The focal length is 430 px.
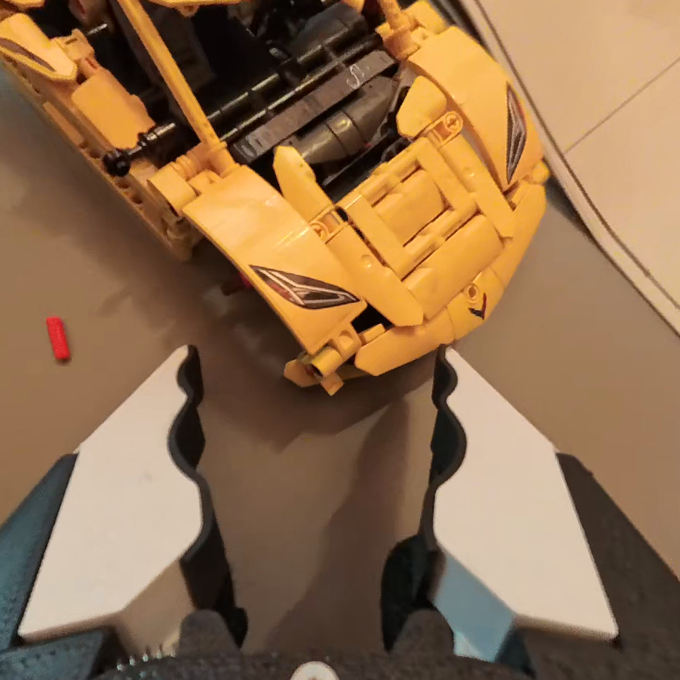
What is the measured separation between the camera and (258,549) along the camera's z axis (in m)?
0.142

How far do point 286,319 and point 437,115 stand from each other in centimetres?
9.1

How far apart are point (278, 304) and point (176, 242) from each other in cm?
5.7

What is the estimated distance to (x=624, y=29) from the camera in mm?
238

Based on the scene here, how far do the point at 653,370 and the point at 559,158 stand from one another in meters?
0.103

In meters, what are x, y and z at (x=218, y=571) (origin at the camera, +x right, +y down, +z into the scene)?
(-0.022, 0.042, 0.073)

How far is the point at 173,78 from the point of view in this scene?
12.6 cm

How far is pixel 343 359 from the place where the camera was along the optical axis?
0.135 meters

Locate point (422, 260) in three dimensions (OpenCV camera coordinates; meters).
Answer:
(0.027, -0.024, 0.147)

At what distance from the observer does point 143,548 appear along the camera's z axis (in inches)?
2.56

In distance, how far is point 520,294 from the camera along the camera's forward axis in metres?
0.195

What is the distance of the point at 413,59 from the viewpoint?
160mm

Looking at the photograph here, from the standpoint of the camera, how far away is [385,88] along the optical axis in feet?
0.515

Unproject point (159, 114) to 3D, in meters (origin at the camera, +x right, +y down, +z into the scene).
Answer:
(-0.058, -0.069, 0.145)

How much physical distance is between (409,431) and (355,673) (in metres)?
0.123

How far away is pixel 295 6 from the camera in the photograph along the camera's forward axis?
161 mm
